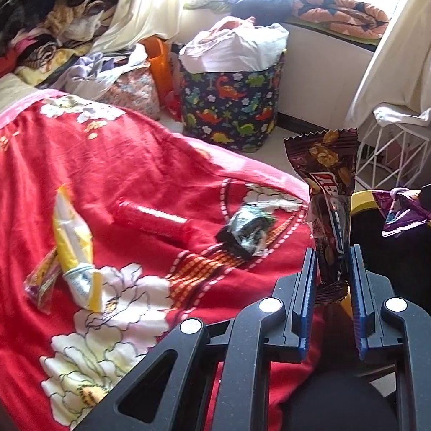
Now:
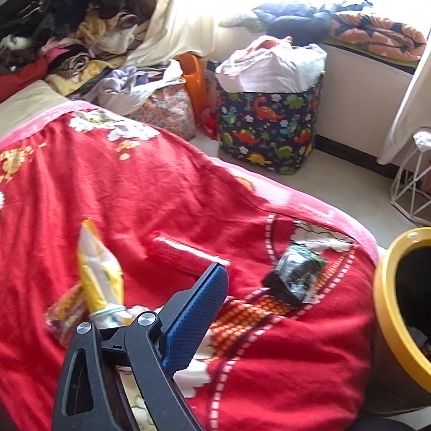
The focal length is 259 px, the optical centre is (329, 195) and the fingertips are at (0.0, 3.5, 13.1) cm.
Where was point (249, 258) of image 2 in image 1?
[205, 219]
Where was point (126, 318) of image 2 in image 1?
[94, 274]
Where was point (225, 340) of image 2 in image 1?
[182, 291]
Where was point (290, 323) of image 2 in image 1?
[241, 273]
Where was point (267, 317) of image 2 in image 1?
[219, 268]
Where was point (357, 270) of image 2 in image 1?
[306, 228]
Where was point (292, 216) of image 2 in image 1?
[245, 180]
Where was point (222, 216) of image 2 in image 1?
[181, 183]
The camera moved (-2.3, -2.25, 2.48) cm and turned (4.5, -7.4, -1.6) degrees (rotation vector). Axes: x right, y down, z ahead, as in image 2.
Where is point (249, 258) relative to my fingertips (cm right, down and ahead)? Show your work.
Same point in image 1: (205, 219)
Lens distortion: too large to triangulate
Estimated depth ≈ 27.4 cm
Right of the camera ≈ -9.0 cm
Down from the camera ≈ 7.0 cm
Offset = (right, down, depth) - fingertips = (-9.0, 7.0, 27.4) - (0.0, 3.5, 13.1) = (-9.0, 3.5, 14.3) cm
Between the fingers? no
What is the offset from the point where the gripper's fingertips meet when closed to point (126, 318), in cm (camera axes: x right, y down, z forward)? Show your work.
Same point in image 1: (94, 274)
Lens distortion: too large to triangulate
Estimated depth ≈ 13.3 cm
Right of the camera ≈ -15.4 cm
Down from the camera ≈ 9.3 cm
Offset = (right, down, depth) - fingertips = (-15.4, 9.3, 13.3) - (0.0, 3.5, 13.1) = (-15.4, 5.8, 0.2) cm
Between the fingers? no
